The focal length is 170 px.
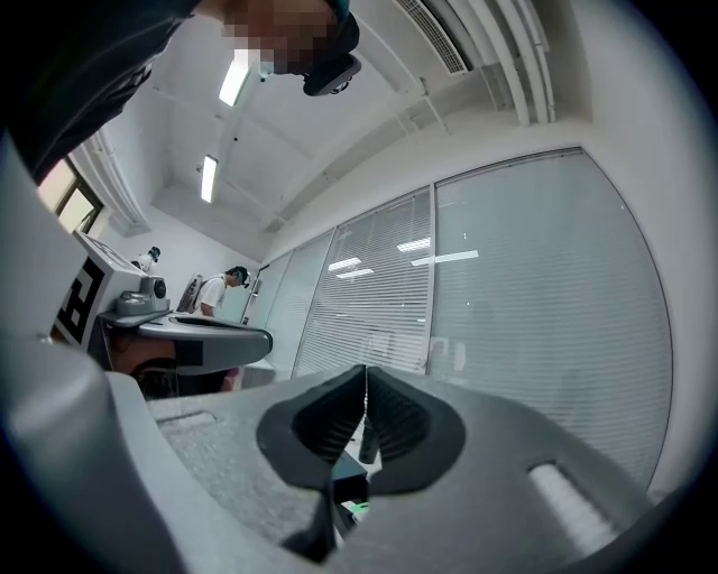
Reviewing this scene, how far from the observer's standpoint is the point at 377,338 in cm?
89.1

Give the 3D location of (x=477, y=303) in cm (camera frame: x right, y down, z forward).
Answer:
(47.4, 9.2, 62.2)

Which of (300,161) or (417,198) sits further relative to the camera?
(300,161)

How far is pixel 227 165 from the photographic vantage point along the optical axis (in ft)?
6.40

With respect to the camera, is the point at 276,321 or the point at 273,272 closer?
the point at 276,321

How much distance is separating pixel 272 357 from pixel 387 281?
4.815 feet

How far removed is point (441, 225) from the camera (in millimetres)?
891

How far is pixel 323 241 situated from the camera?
177.4cm

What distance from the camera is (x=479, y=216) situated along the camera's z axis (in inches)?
29.19

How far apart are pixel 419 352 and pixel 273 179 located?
2995mm

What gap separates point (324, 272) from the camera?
150.3cm

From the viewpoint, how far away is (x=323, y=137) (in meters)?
1.65

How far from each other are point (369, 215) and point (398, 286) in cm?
77.1

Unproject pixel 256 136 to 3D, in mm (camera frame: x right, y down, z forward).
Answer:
(-1383, -1888, 1584)

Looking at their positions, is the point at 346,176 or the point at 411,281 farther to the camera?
the point at 346,176

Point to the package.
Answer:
(359, 508)

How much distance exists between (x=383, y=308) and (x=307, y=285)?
950 mm

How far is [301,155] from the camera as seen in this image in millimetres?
1880
